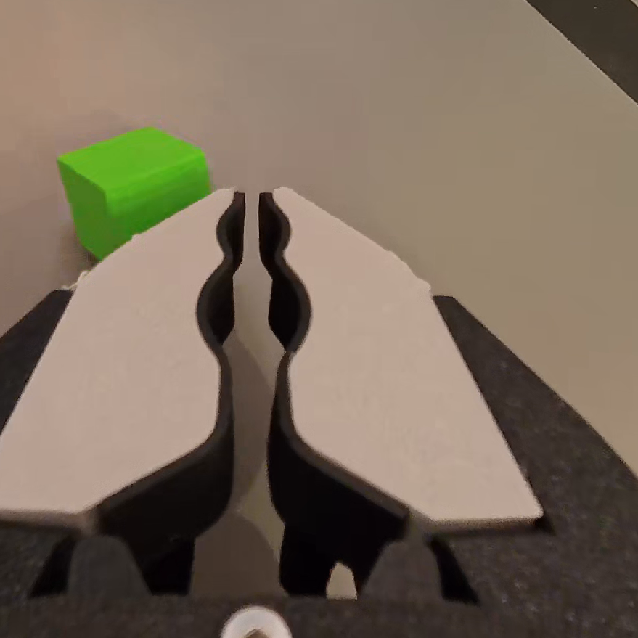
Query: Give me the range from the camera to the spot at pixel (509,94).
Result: 21.4cm.
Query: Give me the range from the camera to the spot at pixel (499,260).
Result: 19.6cm.
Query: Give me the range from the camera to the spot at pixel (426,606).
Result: 5.8cm.
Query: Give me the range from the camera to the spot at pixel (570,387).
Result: 19.4cm.
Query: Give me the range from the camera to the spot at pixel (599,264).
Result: 21.0cm.
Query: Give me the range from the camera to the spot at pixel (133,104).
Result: 15.9cm.
